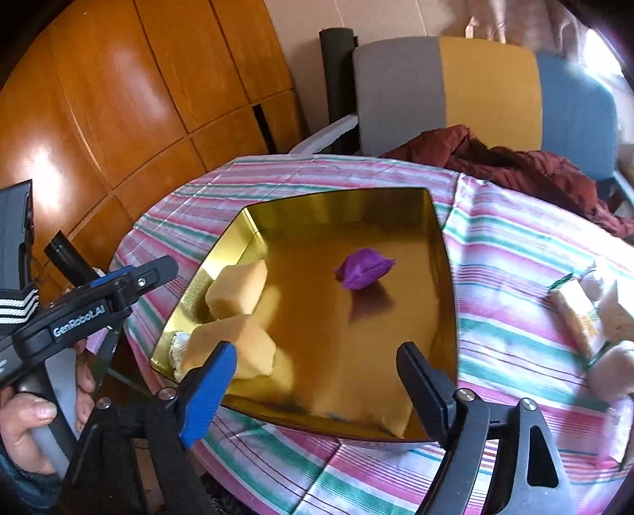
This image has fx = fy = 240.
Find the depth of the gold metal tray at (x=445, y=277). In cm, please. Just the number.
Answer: 19.7
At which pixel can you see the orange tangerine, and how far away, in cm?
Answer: not in frame
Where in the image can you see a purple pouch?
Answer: (x=363, y=269)
